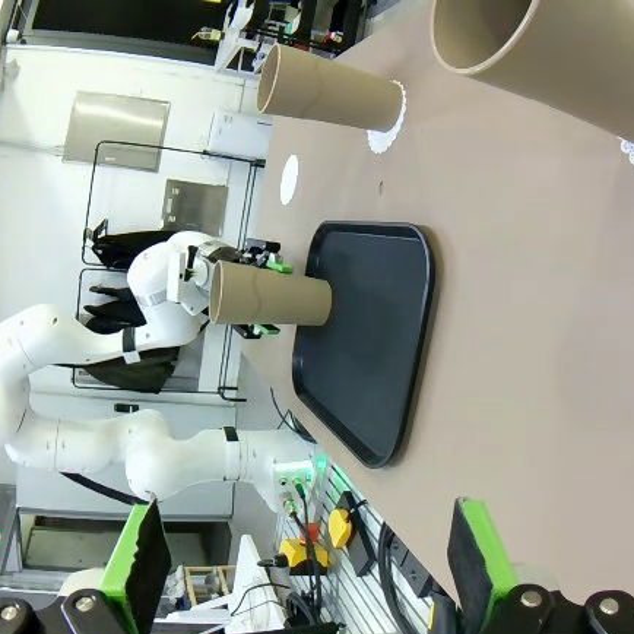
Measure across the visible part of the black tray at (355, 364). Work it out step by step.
True size ≈ 26.3 cm
Edges: (342, 440), (378, 224)
Size in the image = √((378 - 342)² + (440 - 224)²) = 219 px
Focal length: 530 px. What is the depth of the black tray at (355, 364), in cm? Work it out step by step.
Depth = focal length · true size / size in the image = 530 · 26.3 / 219 = 63.6 cm
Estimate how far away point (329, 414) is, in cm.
70.3
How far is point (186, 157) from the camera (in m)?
4.035
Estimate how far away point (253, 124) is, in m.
4.006
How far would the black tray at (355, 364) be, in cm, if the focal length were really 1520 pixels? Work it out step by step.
Depth = focal length · true size / size in the image = 1520 · 26.3 / 219 = 182.5 cm
